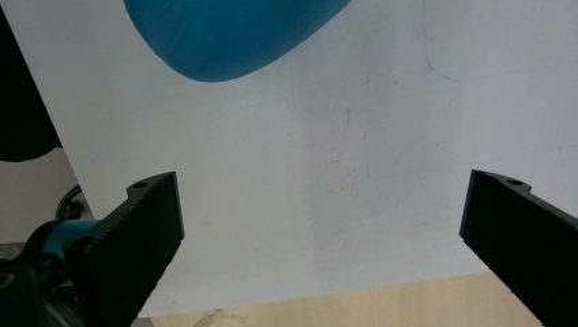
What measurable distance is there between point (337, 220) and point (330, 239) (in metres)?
0.02

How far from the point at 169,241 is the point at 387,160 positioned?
20.6 centimetres

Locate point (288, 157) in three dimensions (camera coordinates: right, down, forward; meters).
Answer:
(0.000, -0.005, 0.253)

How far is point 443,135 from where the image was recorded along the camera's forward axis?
0.813ft

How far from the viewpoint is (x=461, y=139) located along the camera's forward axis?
24.9cm

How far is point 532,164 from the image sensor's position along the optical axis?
0.26 m

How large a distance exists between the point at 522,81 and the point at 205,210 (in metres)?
0.28

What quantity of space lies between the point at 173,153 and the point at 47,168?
0.56m

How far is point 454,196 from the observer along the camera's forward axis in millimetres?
266

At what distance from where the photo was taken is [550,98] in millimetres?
238

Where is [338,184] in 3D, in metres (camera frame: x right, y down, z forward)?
(0.044, 0.019, 0.261)

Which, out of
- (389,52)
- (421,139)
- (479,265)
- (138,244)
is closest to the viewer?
(138,244)

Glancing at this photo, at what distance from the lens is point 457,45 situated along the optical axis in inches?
8.83

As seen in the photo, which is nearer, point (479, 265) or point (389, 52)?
point (389, 52)

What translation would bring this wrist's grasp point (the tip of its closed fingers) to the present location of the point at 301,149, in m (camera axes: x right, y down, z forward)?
(0.002, -0.018, 0.138)

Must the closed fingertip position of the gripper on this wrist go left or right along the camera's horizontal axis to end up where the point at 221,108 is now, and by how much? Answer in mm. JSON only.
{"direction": "left", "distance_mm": 63}

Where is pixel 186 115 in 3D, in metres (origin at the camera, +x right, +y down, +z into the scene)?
(-0.083, -0.039, 0.240)

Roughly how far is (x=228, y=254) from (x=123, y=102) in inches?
6.40

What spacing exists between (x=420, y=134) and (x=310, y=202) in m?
0.11

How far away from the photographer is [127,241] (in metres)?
0.07

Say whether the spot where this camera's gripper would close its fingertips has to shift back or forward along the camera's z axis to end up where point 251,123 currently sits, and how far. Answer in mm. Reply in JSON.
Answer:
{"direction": "forward", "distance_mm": 130}

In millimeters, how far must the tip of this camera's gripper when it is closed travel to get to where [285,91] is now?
138

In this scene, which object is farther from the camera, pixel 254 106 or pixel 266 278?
pixel 266 278

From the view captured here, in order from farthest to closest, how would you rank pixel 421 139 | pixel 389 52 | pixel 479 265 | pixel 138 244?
pixel 479 265
pixel 421 139
pixel 389 52
pixel 138 244

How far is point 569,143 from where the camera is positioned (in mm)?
250

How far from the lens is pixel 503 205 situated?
0.08m

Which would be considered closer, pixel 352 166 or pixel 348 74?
pixel 348 74
